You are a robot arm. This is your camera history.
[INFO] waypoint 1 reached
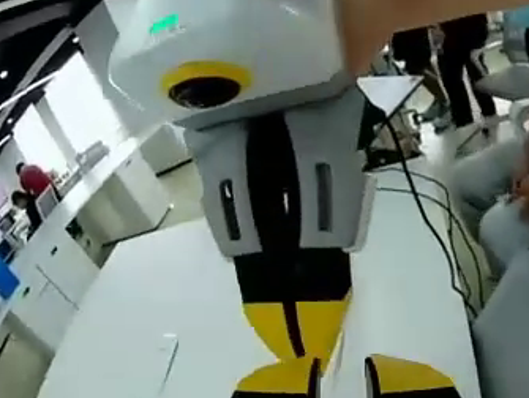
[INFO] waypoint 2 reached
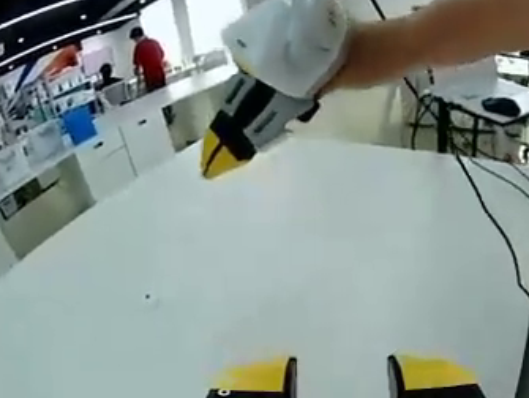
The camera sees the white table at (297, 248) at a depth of 0.613 m.
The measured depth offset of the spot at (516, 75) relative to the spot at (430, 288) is 1.051 m.
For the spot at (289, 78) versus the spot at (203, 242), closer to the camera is the spot at (289, 78).
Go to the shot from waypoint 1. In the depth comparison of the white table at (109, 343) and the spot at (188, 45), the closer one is the spot at (188, 45).
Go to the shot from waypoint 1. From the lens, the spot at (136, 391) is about 0.609 m away.
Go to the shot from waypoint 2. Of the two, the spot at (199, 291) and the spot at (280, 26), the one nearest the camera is the spot at (280, 26).
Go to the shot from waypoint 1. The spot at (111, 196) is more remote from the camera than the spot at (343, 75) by 3.087 m.
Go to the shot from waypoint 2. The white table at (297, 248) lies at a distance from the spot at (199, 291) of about 0.197 m.
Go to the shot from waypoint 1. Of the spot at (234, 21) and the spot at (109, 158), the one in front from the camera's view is the spot at (234, 21).
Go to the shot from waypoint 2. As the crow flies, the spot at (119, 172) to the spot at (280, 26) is 2.491 m.
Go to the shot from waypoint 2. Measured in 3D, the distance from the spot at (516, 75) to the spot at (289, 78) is 2.078 m.
